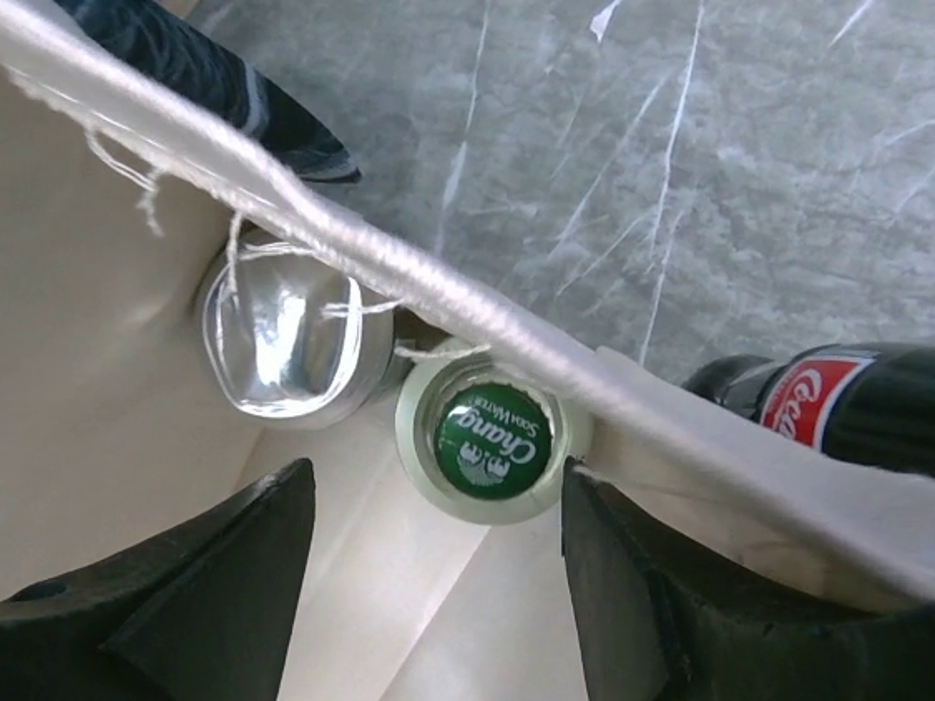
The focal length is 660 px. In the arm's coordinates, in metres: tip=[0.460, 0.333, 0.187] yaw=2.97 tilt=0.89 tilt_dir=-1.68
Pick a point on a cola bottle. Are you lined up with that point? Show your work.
Cola bottle: at (882, 406)
Going straight down, the gripper lands at: (435, 476)
Error right in the image: about 0.104 m
Error up in the image: about 0.016 m
Image right, in the arm's axes = (cos(yaw), sin(yaw)) = (cos(2.97), sin(2.97)) = (-0.985, 0.171)
Image up, in the arm's axes = (-sin(yaw), cos(yaw)) = (-0.171, -0.985)
Move = error right * image right + error up * image up = 0.104 * (-0.985, 0.171) + 0.016 * (-0.171, -0.985) = (-0.105, 0.002) m
Goal = tip + move = (0.460, 0.333) + (-0.105, 0.002) = (0.355, 0.335) m
Distance to move = sqrt((-0.105)^2 + 0.002^2) = 0.105 m
Lined up (within 0.02 m)? 0.105 >= 0.02, so no
